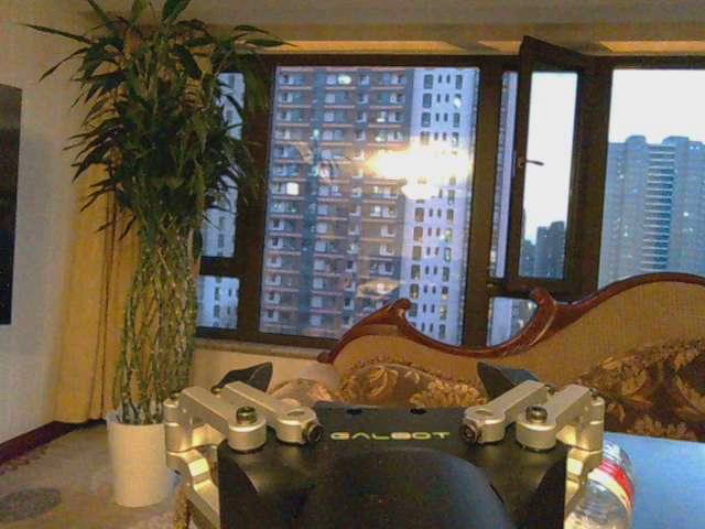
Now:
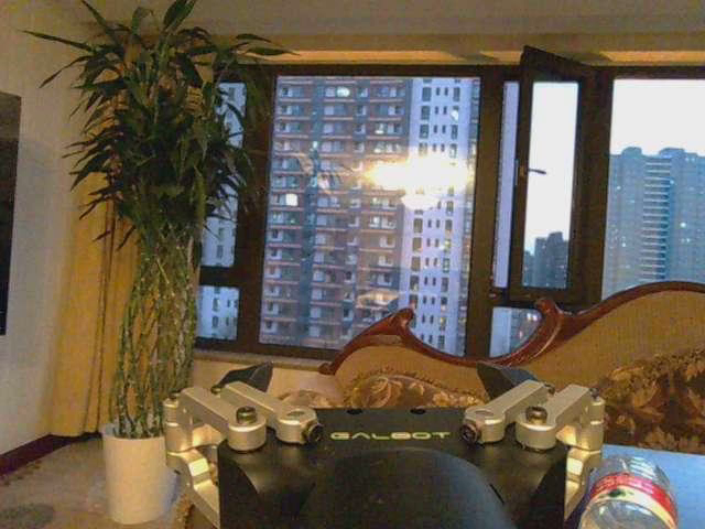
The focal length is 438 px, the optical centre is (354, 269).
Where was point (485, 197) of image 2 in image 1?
[483, 187]
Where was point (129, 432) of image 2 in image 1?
[132, 419]
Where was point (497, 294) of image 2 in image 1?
[494, 284]
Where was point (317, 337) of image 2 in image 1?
[318, 327]
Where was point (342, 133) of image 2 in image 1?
[343, 122]
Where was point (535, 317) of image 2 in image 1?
[535, 307]
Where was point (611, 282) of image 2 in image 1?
[612, 272]
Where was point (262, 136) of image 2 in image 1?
[261, 127]
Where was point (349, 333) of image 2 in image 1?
[350, 322]
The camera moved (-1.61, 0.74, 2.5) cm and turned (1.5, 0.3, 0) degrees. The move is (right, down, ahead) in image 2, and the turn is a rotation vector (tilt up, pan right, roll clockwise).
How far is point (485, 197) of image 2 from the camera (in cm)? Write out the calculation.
Same point in image 1: (483, 187)
Lens distortion: small
Without the rotation = (483, 187) rotated by (-1.5, -0.3, 0) degrees = (480, 199)
Parallax in x = 480 − 485 = -5 px, too small to triangulate
Depth ≈ 229.9 cm
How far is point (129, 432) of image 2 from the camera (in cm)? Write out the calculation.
Same point in image 1: (132, 419)
Lens distortion: small
Without the rotation = (132, 419) rotated by (-1.5, -0.3, 0) degrees = (127, 432)
Parallax in x = 127 − 129 = -2 px, too small to triangulate
Depth ≈ 156.0 cm
